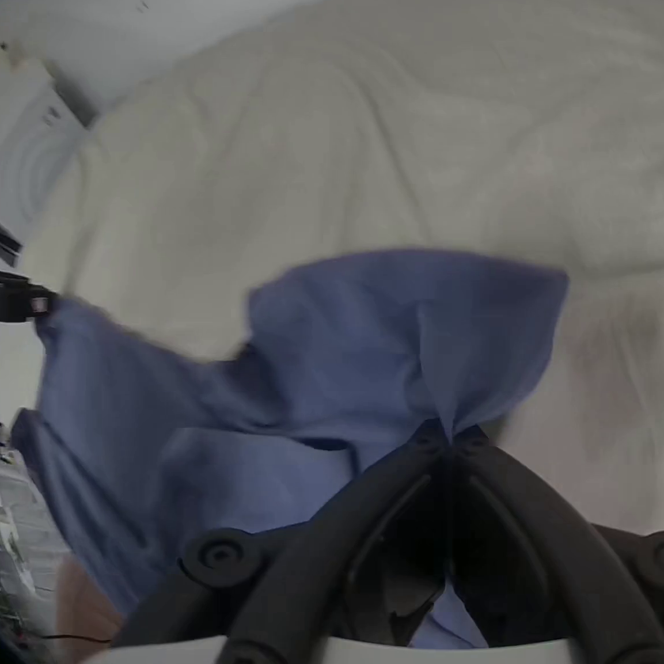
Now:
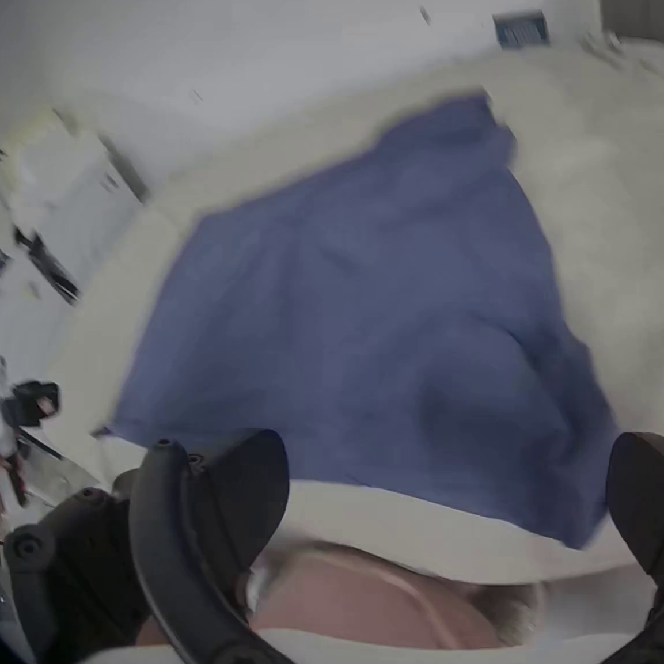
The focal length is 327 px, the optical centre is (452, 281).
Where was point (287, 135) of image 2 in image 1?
[229, 62]
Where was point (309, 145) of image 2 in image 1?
[237, 89]
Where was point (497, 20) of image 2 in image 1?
out of view
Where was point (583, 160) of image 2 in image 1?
out of view
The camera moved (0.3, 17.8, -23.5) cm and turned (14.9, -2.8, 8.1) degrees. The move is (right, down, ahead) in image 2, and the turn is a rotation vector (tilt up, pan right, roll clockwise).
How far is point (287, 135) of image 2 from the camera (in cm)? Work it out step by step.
In image 1: (229, 62)
Lens distortion: too large to triangulate
Depth ≈ 80.2 cm
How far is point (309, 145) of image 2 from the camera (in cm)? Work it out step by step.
In image 1: (237, 89)
Lens distortion: too large to triangulate
Depth ≈ 66.3 cm
